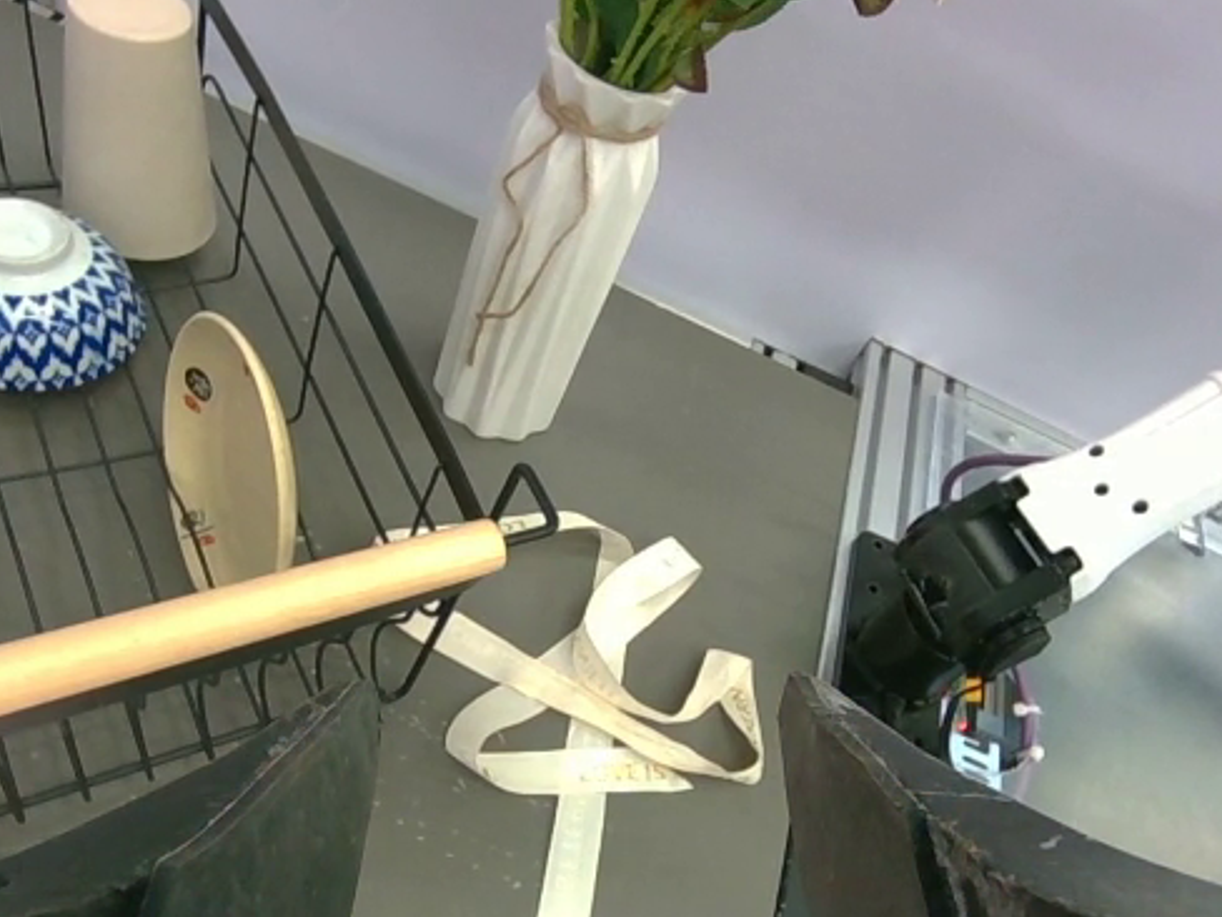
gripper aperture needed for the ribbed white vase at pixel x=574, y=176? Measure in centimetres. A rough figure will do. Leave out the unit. 8
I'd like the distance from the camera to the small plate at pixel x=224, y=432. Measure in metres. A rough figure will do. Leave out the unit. 0.48
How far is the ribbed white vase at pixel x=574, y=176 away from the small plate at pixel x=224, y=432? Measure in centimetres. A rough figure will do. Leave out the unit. 21
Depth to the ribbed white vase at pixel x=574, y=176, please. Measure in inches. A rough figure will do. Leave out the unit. 18
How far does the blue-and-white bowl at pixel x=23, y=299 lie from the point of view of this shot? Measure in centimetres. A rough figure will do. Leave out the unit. 49
